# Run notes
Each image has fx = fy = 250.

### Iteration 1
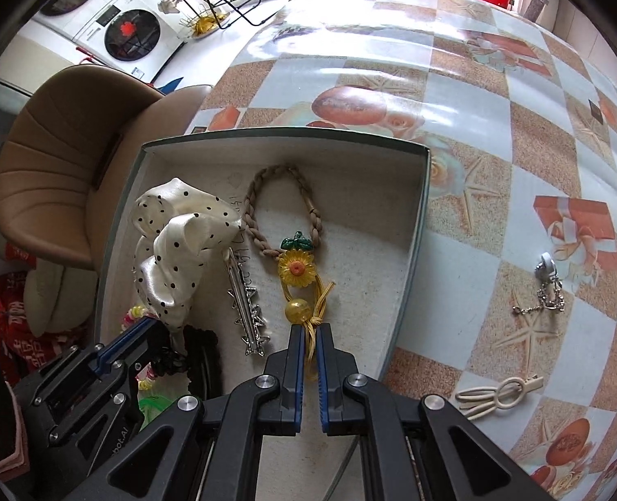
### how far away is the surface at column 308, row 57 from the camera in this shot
roughly 171mm

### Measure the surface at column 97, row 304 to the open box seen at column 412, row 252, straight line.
roughly 225mm


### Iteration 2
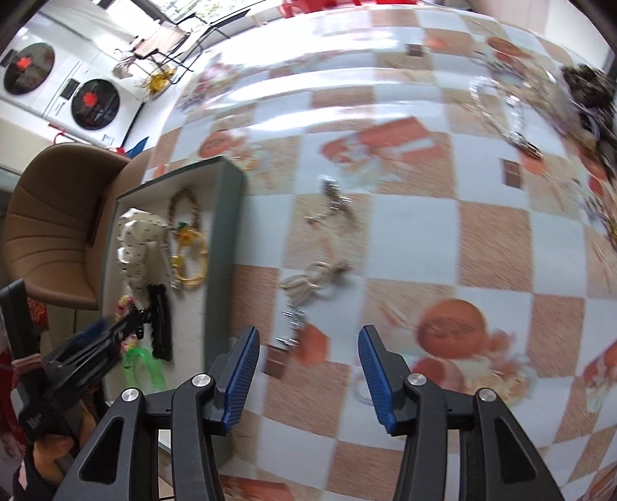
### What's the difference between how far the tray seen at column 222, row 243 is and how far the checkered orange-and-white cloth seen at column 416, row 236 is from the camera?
roughly 33mm

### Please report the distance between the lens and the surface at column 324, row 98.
roughly 222mm

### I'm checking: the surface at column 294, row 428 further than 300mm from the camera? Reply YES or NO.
NO

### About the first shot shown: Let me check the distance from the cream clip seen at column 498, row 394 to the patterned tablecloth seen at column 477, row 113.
roughly 174mm

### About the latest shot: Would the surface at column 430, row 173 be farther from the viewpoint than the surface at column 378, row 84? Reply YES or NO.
NO


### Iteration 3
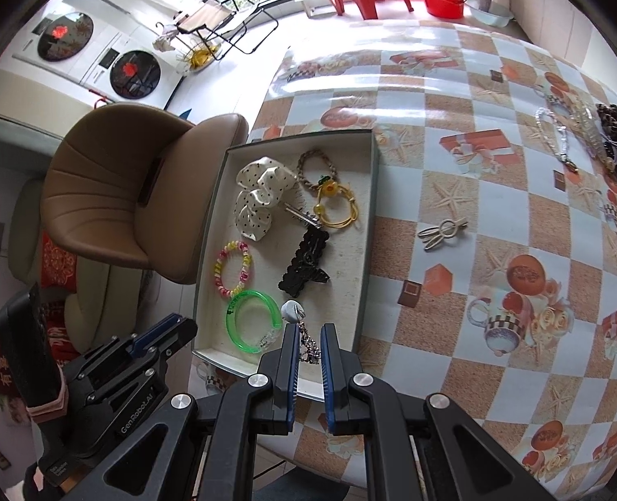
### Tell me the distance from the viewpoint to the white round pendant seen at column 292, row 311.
roughly 132mm


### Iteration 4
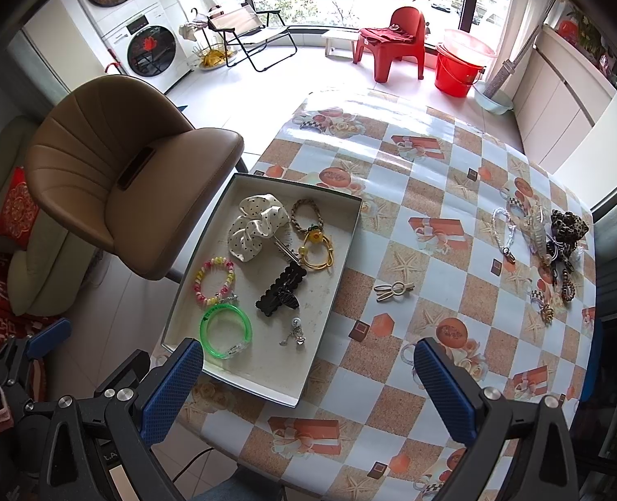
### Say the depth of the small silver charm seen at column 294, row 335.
roughly 313mm

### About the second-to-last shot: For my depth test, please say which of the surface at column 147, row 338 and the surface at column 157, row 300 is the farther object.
the surface at column 157, row 300

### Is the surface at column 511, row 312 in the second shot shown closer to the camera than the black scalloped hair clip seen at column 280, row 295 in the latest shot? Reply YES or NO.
YES

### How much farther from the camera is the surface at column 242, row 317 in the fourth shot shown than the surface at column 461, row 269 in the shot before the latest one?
98mm

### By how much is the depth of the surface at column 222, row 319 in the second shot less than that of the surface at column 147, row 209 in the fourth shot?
387mm

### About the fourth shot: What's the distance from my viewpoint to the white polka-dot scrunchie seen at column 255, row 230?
roughly 317mm

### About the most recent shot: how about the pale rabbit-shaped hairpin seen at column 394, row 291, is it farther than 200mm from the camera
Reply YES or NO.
YES

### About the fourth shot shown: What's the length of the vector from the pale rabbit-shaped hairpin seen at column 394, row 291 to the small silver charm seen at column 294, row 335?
roughly 145mm

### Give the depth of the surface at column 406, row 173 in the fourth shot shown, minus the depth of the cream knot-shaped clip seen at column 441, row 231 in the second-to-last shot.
164mm

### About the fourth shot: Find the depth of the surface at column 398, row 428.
roughly 253mm

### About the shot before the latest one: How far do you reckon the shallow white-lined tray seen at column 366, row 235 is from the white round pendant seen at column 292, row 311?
roughly 124mm

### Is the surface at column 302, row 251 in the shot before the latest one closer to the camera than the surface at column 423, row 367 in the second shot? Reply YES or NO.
NO

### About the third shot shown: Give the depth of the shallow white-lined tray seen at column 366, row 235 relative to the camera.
roughly 228mm

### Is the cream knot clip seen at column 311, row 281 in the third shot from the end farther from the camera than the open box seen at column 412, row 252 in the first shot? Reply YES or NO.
YES

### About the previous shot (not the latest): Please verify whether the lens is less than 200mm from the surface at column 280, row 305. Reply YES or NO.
NO

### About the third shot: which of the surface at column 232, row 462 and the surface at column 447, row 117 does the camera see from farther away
the surface at column 447, row 117

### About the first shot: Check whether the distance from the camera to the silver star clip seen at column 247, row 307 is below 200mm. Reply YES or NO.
YES

